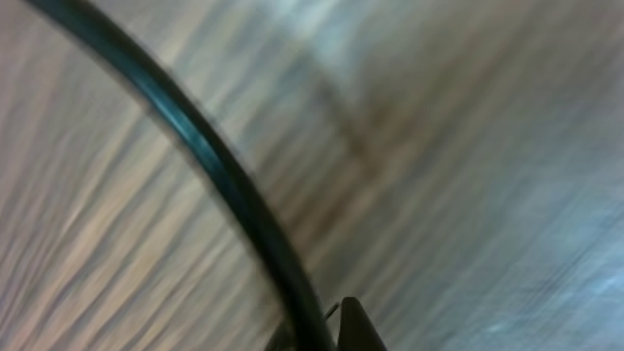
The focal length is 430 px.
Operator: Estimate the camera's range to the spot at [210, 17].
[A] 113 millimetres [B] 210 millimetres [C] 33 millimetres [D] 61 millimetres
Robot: A
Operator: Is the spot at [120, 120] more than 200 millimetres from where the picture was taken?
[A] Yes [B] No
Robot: B
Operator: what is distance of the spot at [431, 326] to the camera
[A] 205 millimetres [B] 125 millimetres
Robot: B
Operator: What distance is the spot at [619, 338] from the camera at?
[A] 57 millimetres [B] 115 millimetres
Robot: B
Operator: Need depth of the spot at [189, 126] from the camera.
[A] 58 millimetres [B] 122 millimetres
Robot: B
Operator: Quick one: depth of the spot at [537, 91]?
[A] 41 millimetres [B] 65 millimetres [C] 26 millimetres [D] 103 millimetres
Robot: D
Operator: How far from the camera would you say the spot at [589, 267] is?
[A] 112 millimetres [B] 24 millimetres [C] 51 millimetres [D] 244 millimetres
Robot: A
